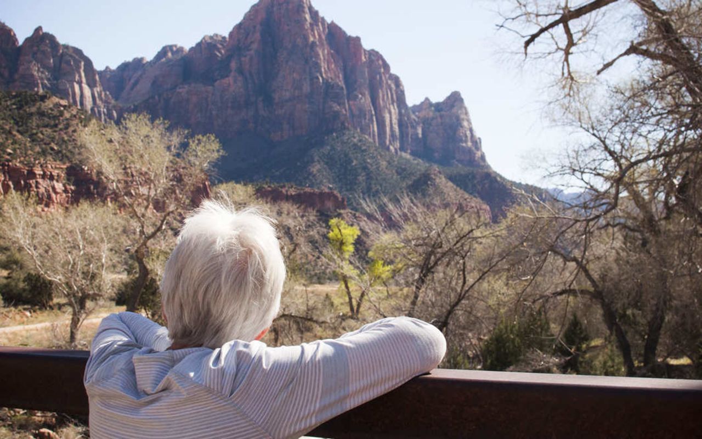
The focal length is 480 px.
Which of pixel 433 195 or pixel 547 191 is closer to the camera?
pixel 547 191

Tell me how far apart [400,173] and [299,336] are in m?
51.6

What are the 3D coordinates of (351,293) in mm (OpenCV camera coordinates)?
(40, 3568, 23000)

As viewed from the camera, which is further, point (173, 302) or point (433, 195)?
point (433, 195)

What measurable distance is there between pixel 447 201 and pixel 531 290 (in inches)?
488

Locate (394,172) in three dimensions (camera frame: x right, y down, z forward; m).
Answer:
(6.04, -6.66, 66.75)

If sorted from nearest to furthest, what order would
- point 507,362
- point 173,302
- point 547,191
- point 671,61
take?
point 173,302 → point 671,61 → point 547,191 → point 507,362

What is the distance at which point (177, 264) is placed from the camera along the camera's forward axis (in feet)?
3.69

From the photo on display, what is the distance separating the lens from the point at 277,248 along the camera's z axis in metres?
1.17

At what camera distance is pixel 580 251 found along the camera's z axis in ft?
35.7

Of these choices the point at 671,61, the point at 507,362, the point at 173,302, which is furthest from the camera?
the point at 507,362

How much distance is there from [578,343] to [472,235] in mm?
4428

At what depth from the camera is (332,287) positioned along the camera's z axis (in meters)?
34.5

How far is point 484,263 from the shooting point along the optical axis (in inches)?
492

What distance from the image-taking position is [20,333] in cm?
1791

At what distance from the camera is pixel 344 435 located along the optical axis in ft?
3.65

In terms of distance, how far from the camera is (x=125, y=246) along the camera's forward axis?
2020 centimetres

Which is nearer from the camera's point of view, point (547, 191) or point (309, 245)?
point (547, 191)

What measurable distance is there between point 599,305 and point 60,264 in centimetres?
1773

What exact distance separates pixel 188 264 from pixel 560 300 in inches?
437

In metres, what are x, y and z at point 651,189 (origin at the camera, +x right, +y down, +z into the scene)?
(4.44, -0.44, 7.03)

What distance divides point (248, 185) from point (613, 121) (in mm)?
22065

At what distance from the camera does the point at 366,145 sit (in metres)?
78.7
